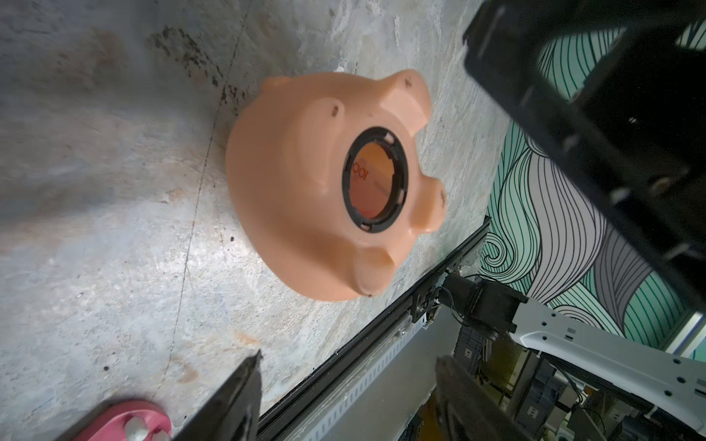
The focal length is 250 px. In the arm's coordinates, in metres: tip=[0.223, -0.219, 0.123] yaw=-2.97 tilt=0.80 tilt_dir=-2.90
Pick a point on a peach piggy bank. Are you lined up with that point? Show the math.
Peach piggy bank: at (337, 201)
Where the gripper would land, going straight down: (227, 254)
Error right in the image ≈ 0.017 m
Error up in the image ≈ 0.053 m
Image right, in the arm's axes = (cos(yaw), sin(yaw)) = (cos(-2.97), sin(-2.97)) = (-0.985, -0.171)
Image up, in the arm's axes = (-sin(yaw), cos(yaw)) = (0.171, -0.985)
Move = error right × image right + error up × image up = 0.017 × (-0.985, -0.171) + 0.053 × (0.171, -0.985) = (-0.008, -0.055) m
Target = tip + move = (0.223, -0.219) + (-0.008, -0.055) = (0.215, -0.274) m
Distance to move = √((-0.008)² + (-0.055)²) = 0.056 m
Lined up (within 0.02 m)? 0.056 ≥ 0.02, so no
